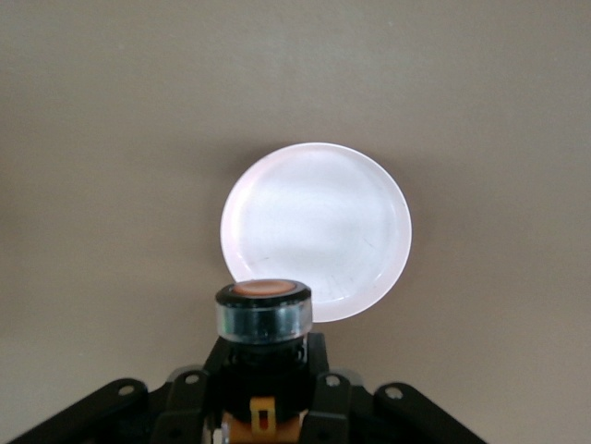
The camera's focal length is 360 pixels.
**Which has the larger depth value, the point at (155, 191) or the point at (341, 377)?**
the point at (155, 191)

**Work out how far the point at (349, 244) is from the camera's viewpoint. Roughly is fine.**
around 364 millimeters

**I'd like to know which is nearer the camera: the point at (228, 327) or the point at (378, 212).**
the point at (228, 327)

**Could you check if the point at (208, 266) is closer to the camera than 240 millimeters? (Y/N)**
N

